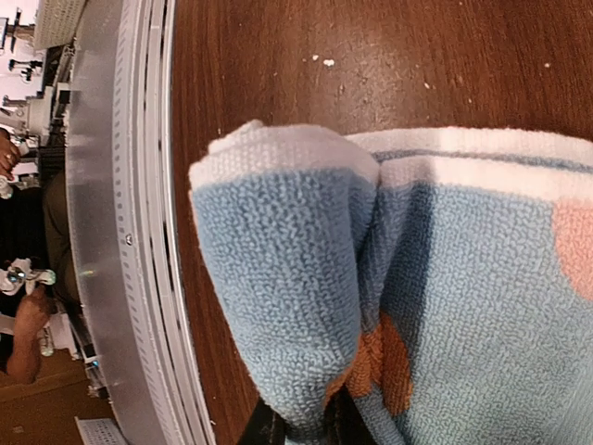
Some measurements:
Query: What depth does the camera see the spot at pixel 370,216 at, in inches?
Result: About 3.1 in.
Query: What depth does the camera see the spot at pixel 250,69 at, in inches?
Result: About 5.1 in.
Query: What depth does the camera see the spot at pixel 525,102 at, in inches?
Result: About 2.5 in.
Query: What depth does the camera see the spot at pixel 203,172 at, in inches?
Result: About 2.6 in.
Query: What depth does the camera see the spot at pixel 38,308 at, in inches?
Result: About 25.1 in.
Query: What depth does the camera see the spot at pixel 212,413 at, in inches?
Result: About 7.8 in.
